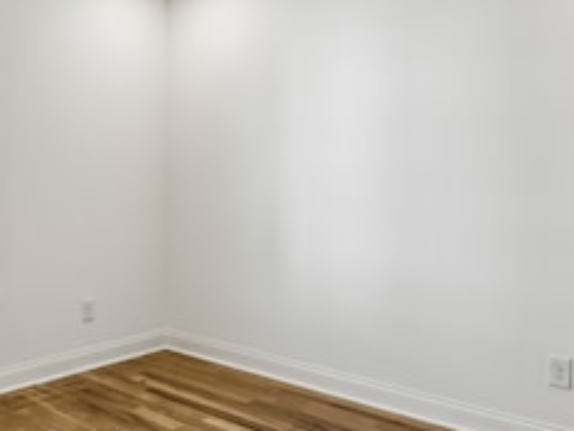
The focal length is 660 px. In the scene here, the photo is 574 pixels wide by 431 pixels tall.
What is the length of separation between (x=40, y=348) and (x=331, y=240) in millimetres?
1817

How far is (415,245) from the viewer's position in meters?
3.55

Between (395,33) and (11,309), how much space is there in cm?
261

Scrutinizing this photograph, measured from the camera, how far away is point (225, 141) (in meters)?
4.28

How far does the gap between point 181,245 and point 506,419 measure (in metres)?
2.25

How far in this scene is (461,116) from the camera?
3345 millimetres

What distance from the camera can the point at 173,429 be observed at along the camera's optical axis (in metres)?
3.24

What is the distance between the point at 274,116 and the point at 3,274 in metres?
1.84

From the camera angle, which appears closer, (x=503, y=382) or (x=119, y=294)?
(x=503, y=382)

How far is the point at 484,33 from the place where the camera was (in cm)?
325

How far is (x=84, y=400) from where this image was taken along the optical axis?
357cm

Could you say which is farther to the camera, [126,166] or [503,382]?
[126,166]

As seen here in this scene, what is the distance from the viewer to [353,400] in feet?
12.5

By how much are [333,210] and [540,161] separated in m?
1.13

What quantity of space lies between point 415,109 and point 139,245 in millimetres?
2069

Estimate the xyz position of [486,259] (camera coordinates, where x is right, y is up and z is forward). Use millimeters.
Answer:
(908, -189, 3335)

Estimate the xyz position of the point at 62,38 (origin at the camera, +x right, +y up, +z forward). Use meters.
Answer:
(-1.38, 1.09, 3.82)

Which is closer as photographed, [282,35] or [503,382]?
[503,382]

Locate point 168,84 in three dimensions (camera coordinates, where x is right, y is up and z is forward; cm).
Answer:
(-86, 93, 456)

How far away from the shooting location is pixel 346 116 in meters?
3.74

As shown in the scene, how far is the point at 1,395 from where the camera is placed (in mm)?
3586
